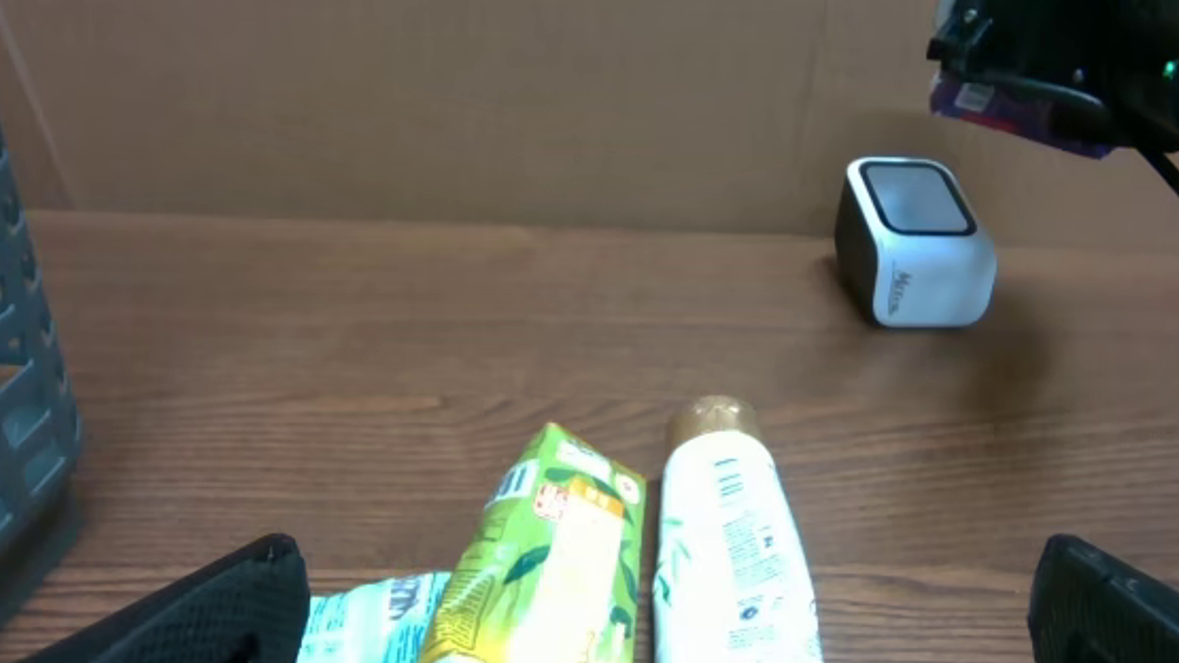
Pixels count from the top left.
[request] Determine the physical width of the small white box-shaped scanner.
[reply] Probably around 4.4 inches.
